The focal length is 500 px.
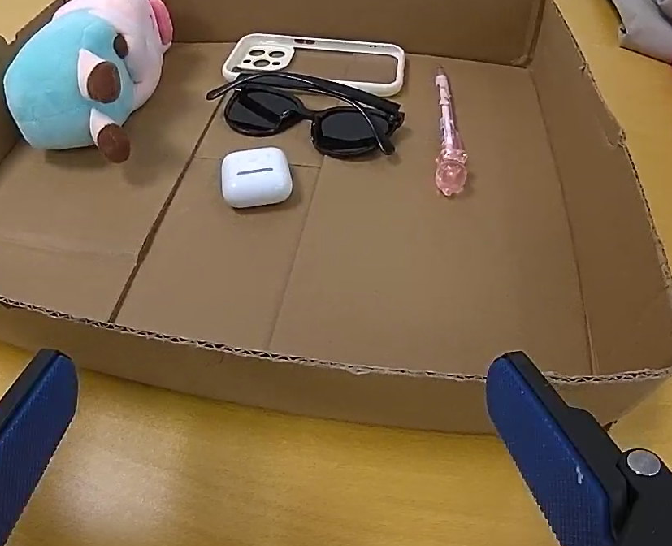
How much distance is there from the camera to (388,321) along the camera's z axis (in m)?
0.272

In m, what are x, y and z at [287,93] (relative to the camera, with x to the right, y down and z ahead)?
(-0.037, -0.139, 0.371)

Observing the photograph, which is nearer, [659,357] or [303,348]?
[659,357]

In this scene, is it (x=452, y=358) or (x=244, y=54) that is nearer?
(x=452, y=358)

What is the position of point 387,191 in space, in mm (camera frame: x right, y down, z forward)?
(34, -53, 327)

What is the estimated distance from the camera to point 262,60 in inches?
15.97

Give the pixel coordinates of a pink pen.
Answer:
(448,136)

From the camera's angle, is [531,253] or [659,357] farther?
[531,253]

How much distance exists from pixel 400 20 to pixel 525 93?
12.8 cm

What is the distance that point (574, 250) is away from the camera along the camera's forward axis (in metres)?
0.295

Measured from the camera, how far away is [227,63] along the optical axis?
40.3cm

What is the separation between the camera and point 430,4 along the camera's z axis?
1.247 ft

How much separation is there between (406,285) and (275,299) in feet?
0.245

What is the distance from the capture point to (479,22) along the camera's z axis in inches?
15.21

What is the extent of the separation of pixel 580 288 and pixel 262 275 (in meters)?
0.192

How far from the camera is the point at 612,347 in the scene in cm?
23.0

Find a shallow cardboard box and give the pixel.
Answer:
(588, 152)

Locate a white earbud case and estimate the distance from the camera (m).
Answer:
(254, 176), 0.305 m

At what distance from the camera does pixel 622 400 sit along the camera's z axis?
17.9cm

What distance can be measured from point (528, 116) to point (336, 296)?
0.227 meters

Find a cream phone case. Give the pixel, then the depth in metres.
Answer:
(313, 61), 0.410 metres
